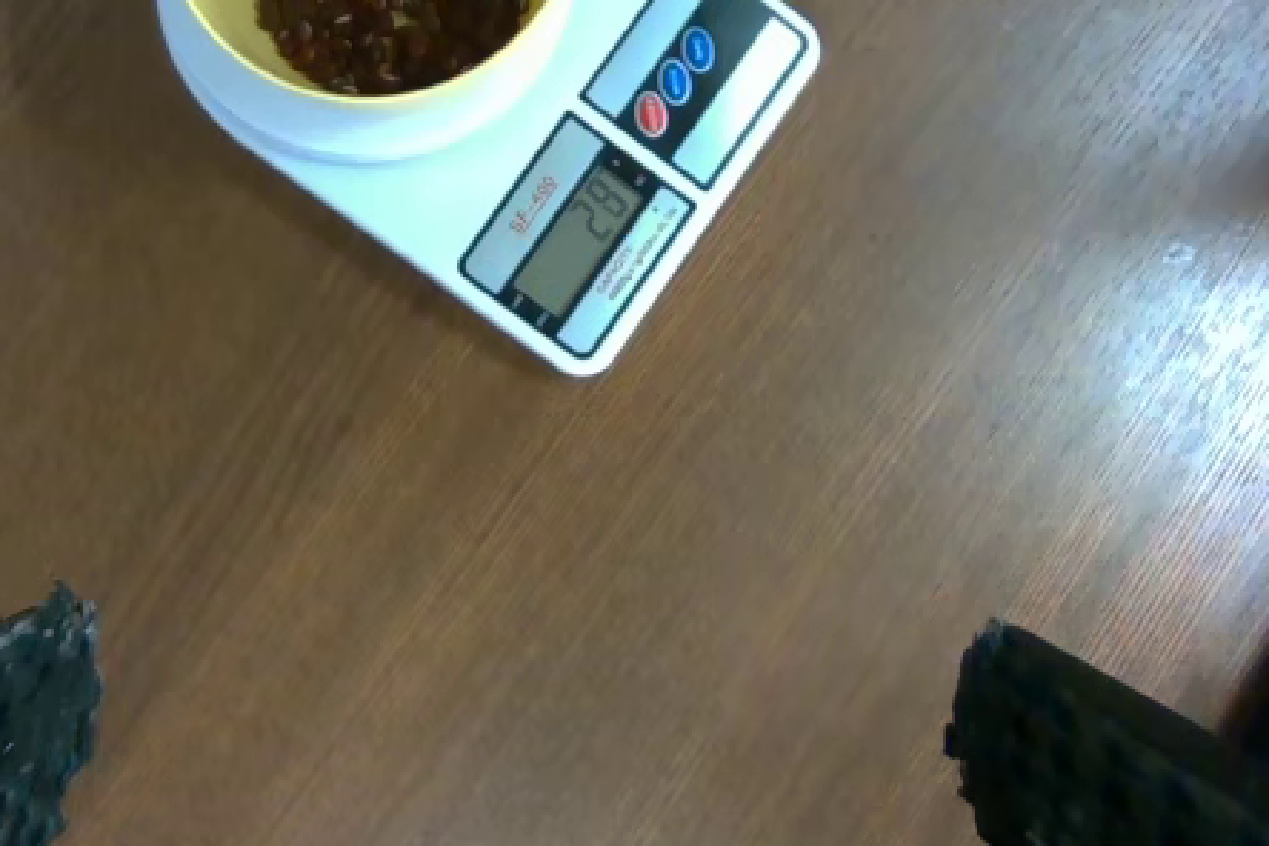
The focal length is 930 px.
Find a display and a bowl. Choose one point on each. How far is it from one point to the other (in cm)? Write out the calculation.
Display: at (593, 221), depth ≈ 31.9 cm
Bowl: at (290, 110), depth ≈ 27.1 cm
Offset in the image plane ≈ 9.5 cm
Depth offset = 31.9 − 27.1 = 4.8 cm
Total distance = √(offset in the image plane² + depth offset²) = √(9.5² + 4.8²) = 10.6 cm
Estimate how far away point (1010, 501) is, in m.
0.330
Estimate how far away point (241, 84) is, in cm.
26.9
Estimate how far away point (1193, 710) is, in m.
0.324
